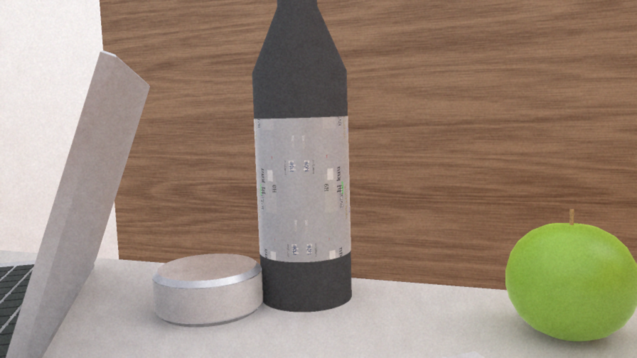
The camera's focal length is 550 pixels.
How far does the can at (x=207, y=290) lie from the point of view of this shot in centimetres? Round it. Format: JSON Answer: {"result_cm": 40}
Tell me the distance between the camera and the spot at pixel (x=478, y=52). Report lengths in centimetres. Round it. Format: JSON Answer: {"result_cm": 76}
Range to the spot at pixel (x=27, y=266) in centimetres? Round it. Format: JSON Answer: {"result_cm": 54}
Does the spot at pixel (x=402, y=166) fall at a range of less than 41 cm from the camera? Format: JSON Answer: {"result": false}
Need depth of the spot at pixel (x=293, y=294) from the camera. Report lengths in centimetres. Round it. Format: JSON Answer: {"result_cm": 43}
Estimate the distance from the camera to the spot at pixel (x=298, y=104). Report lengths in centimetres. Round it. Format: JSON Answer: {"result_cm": 41}
